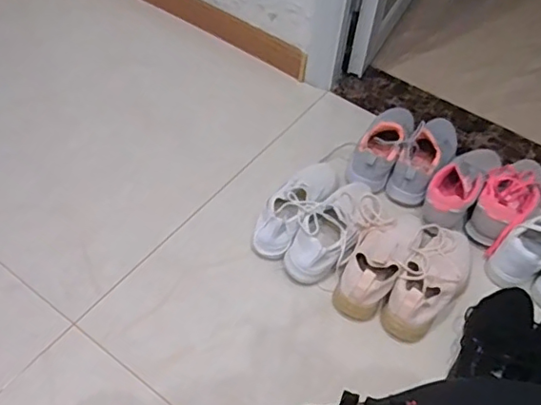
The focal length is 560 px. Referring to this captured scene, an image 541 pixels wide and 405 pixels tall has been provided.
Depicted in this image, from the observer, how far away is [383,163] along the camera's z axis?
1.057 metres

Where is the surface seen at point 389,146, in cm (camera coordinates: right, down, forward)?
(23.1, -10.9, 108.3)

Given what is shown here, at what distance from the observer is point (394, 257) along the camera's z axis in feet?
3.161

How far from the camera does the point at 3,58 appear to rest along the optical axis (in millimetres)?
1175

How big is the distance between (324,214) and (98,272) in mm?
405

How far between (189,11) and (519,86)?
1069 mm

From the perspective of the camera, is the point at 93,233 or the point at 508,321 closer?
the point at 508,321

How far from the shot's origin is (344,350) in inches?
36.27

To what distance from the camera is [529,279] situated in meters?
0.974

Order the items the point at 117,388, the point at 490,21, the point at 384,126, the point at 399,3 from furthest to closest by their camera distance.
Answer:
1. the point at 490,21
2. the point at 399,3
3. the point at 384,126
4. the point at 117,388

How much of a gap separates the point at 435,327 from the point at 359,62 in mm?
651

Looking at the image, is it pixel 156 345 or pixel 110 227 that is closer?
pixel 156 345

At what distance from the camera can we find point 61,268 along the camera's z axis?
38.21 inches

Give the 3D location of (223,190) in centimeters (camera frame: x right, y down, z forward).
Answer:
(-9.4, -2.4, 110.5)

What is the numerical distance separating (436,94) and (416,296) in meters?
0.631

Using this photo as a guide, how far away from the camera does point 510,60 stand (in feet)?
4.904

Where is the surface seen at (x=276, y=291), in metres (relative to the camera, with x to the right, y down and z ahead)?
(0.011, 0.153, 0.954)

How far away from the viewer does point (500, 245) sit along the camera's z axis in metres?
0.990

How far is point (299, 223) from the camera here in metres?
0.976

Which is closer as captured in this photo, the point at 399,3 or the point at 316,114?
the point at 316,114

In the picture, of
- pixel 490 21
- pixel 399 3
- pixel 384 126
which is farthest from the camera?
pixel 490 21

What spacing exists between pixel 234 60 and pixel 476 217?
69.0cm

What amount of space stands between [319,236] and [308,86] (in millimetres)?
460
